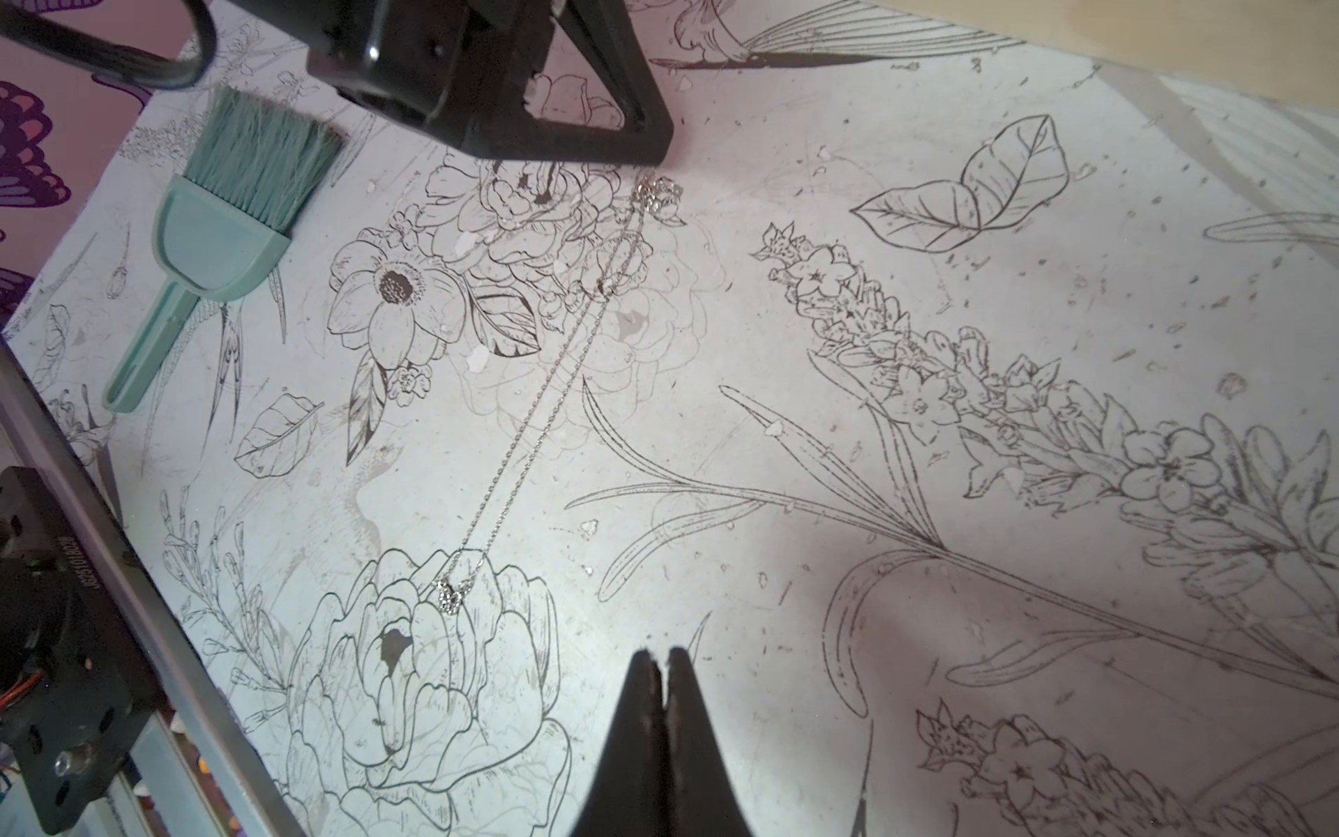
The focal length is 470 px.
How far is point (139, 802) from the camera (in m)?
0.212
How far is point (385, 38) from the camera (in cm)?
8.8
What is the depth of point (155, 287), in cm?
29.8
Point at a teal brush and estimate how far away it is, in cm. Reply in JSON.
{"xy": [217, 217], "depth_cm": 28.0}
